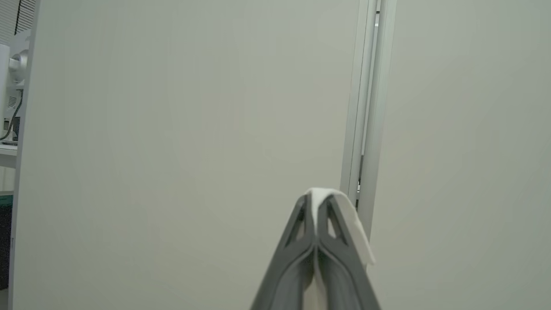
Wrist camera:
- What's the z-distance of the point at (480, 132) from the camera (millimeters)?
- 470 millimeters
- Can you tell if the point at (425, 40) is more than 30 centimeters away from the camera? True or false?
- true
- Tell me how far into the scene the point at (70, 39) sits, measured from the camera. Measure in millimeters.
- 804 millimeters
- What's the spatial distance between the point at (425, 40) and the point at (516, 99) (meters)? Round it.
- 0.20 meters
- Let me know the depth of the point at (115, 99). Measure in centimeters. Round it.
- 78 centimeters
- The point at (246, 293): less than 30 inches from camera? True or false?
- true
